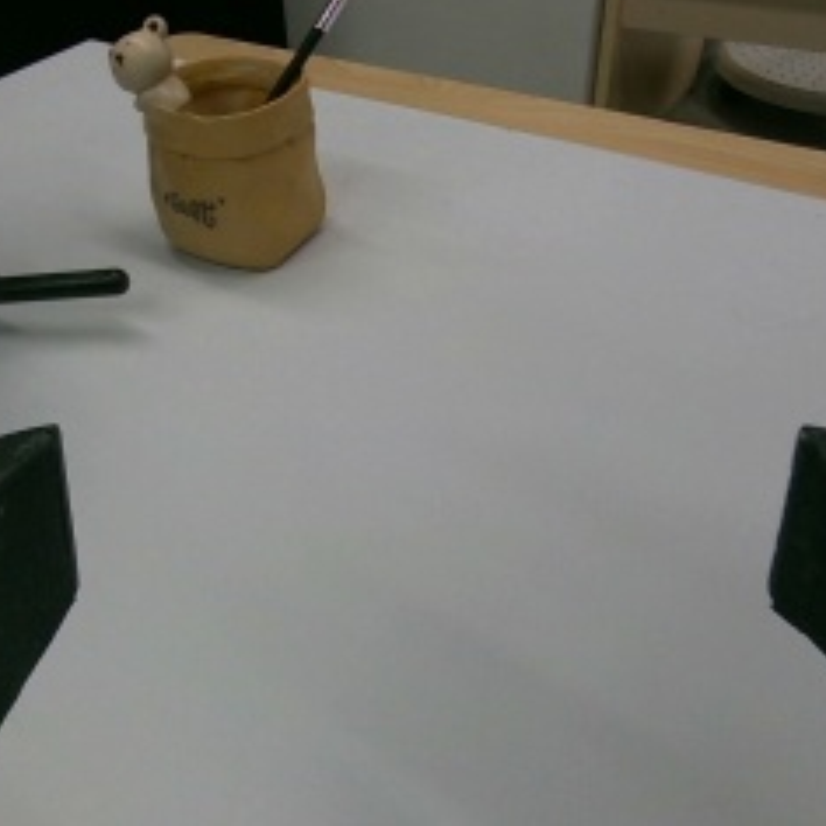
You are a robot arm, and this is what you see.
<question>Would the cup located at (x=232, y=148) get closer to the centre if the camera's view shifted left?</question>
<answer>Yes</answer>
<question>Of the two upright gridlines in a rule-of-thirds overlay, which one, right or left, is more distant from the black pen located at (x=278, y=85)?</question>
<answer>Right</answer>
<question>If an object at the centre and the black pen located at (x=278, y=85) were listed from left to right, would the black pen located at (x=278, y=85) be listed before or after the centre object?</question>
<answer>Before</answer>
